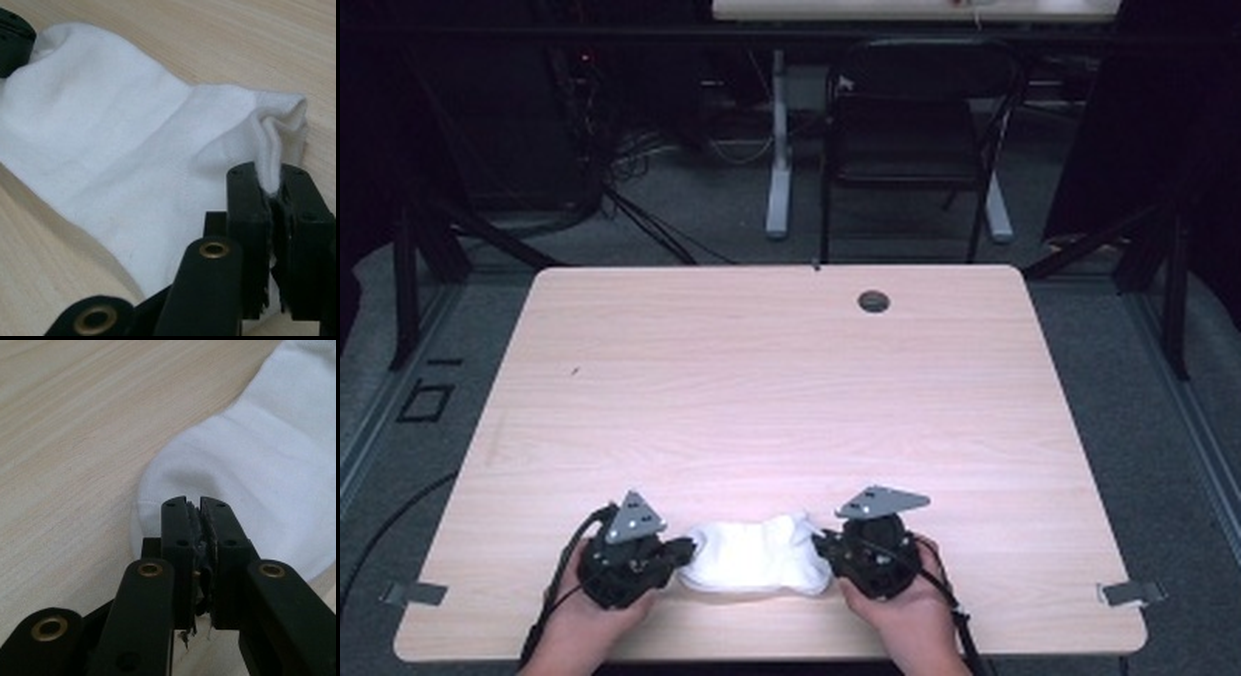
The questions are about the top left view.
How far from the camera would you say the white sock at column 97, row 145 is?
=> 17.1 cm
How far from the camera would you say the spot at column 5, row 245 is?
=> 16.5 cm
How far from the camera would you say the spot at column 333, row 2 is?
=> 17.5 cm
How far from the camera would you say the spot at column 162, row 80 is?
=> 17.7 cm
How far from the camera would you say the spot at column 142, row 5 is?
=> 21.9 cm
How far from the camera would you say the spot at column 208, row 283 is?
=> 6.1 cm
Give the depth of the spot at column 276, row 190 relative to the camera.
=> 9.3 cm
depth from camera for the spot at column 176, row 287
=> 6.1 cm
